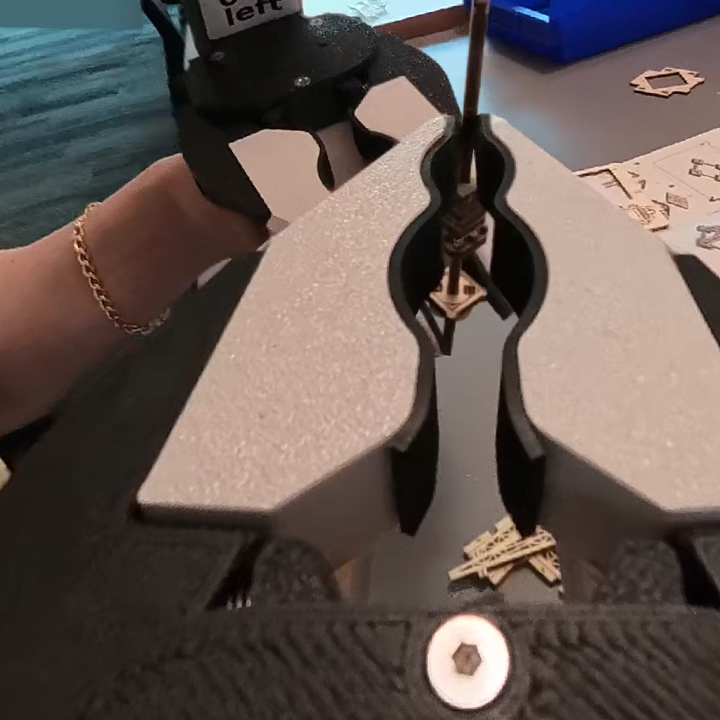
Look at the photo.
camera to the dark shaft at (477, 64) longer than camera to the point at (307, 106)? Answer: nope
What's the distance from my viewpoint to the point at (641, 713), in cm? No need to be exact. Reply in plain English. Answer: The point at (641, 713) is at a depth of 5 cm.
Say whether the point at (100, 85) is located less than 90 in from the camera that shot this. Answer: nope
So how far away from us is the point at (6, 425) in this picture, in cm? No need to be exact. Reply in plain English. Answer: The point at (6, 425) sits 43 cm from the camera.
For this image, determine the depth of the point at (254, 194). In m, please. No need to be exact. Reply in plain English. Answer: Seen from the camera, the point at (254, 194) lies at a depth of 0.21 m.
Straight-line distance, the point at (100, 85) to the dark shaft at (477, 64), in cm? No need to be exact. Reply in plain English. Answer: Measured point to point, the point at (100, 85) and the dark shaft at (477, 64) are 391 cm apart.
